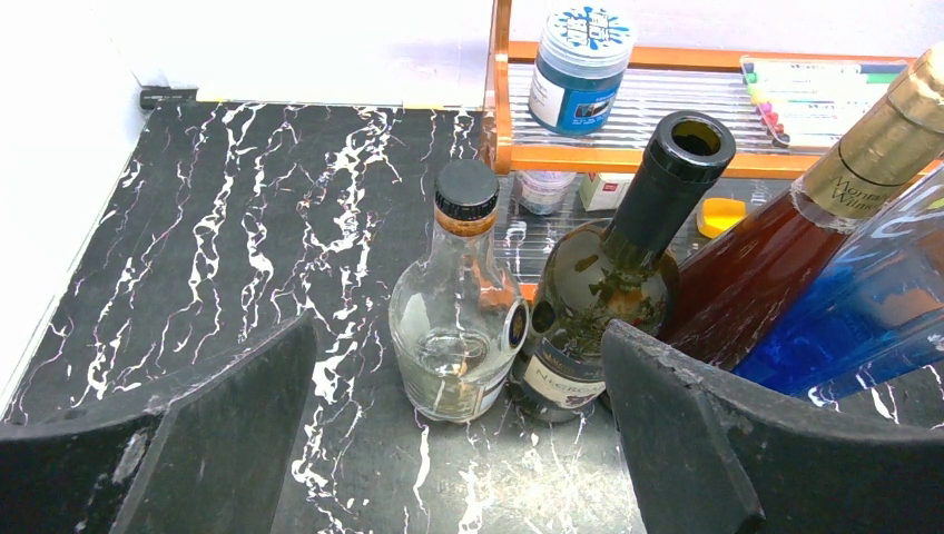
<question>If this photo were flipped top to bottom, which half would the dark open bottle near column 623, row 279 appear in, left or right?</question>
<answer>Right</answer>
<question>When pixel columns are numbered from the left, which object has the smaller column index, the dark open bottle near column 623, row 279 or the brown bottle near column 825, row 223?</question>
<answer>The dark open bottle</answer>
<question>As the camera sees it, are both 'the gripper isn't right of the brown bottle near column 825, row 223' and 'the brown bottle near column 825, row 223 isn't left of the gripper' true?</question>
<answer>Yes</answer>
